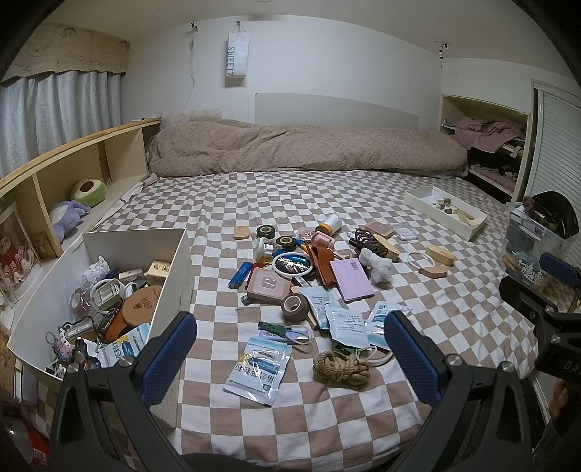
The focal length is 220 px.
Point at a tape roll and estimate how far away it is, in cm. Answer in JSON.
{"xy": [295, 305], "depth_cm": 36.1}
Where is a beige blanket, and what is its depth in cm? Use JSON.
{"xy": [210, 146], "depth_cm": 94.5}
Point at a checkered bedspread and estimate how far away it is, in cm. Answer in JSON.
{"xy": [317, 426], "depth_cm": 20.6}
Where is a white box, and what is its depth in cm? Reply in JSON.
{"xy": [424, 205], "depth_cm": 69.5}
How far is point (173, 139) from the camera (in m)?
0.901
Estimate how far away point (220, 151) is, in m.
0.966
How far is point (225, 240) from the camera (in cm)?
56.3
